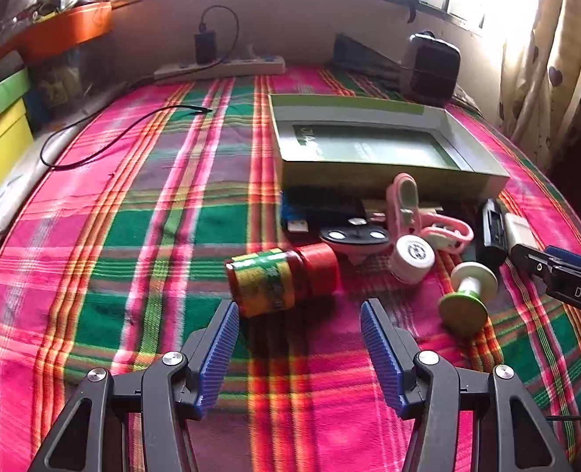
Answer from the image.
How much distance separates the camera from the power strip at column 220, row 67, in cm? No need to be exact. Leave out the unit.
43

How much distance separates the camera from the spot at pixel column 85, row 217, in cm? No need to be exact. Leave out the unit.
19

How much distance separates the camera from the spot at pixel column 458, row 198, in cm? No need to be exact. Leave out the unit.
23

